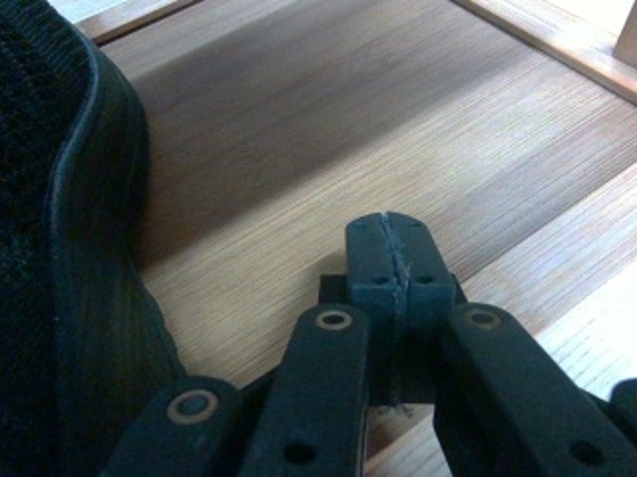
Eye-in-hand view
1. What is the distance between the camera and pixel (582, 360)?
approx. 9.8 centimeters
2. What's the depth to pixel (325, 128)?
approx. 15.0 centimeters
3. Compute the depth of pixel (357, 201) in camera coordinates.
approx. 13.1 centimeters
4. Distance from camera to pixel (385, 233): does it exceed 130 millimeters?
nope
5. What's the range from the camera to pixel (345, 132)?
approx. 14.7 centimeters
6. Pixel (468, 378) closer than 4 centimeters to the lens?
nope
